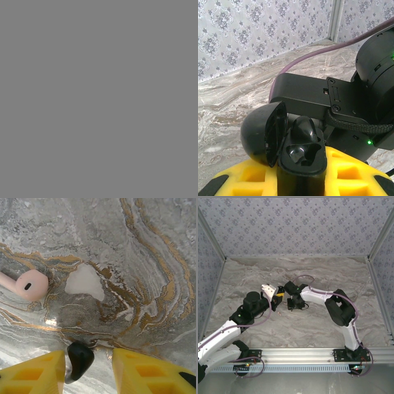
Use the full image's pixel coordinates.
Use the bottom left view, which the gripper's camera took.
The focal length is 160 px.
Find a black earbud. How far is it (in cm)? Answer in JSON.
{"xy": [79, 359], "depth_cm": 8.8}
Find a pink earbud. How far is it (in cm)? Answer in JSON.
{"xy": [27, 284], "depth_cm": 7.8}
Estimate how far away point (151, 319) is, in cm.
8.3
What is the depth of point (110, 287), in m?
0.082
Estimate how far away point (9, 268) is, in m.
0.089
